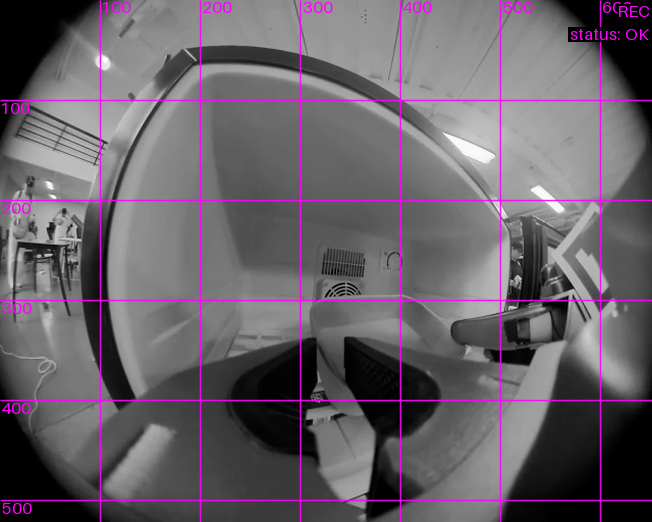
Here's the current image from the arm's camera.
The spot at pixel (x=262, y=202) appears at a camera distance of 177 mm.
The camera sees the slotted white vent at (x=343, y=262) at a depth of 281 mm.
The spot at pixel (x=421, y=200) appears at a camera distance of 133 mm.
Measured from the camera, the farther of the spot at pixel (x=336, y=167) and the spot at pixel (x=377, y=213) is the spot at pixel (x=377, y=213).
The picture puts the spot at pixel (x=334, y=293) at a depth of 265 mm.
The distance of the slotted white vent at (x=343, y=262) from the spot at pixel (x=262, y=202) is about 170 mm.
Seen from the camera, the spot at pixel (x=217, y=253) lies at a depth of 108 mm.
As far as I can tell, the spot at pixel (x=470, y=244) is 212 mm from the camera.
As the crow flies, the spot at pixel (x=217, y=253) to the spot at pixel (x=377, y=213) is 180 mm.
